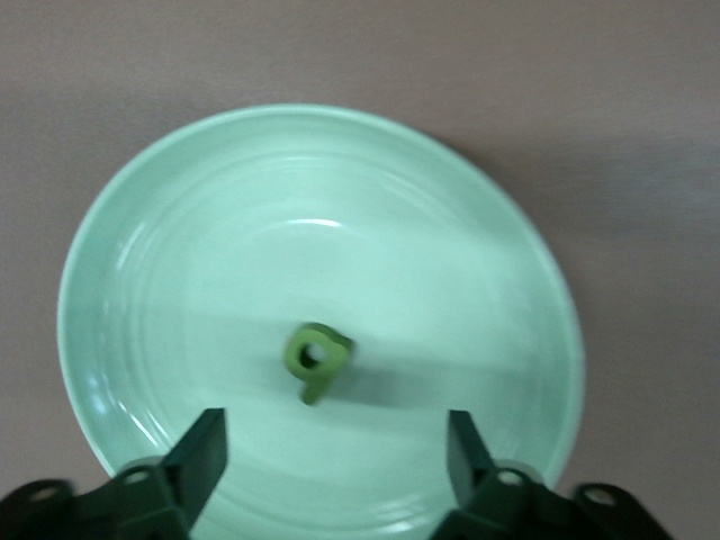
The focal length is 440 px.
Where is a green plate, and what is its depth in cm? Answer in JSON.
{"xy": [263, 222], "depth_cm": 17.2}
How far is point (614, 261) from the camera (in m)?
0.16
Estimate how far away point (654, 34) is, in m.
0.14
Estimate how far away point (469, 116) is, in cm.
15.8
